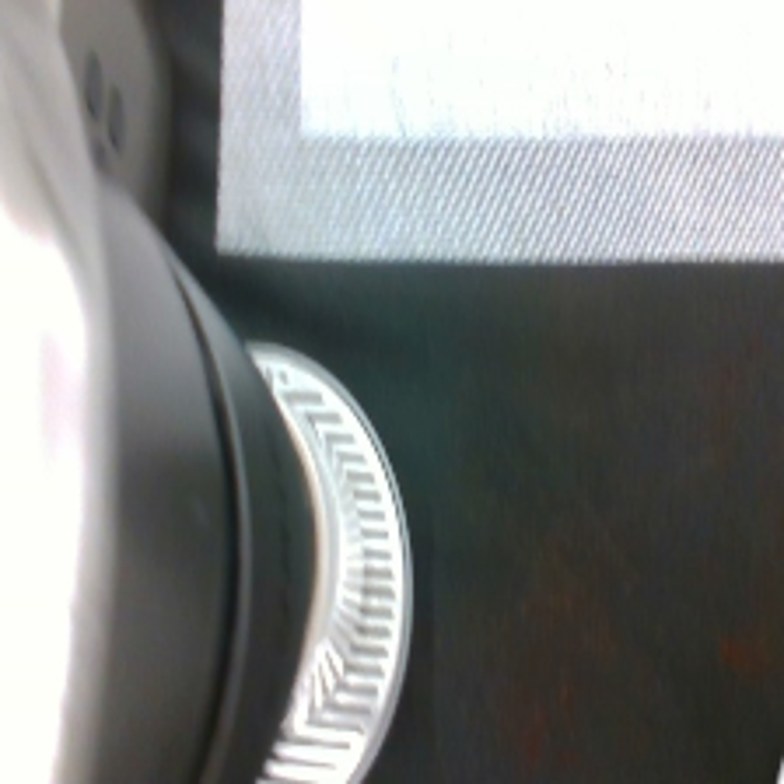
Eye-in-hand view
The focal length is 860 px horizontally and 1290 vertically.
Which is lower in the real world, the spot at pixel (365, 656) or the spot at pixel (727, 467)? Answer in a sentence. The spot at pixel (727, 467) is lower.
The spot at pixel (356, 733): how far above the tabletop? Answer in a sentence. Its height is 2.3 cm.
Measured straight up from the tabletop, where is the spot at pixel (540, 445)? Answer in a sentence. It's 0.0 cm up.
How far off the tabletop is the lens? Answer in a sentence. It's 41.7 cm up.
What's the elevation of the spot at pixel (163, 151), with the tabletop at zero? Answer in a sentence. Its height is 2.0 cm.
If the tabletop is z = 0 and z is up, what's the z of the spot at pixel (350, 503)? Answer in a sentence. Its height is 2.9 cm.
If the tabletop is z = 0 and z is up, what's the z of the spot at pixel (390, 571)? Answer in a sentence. It's 2.3 cm up.
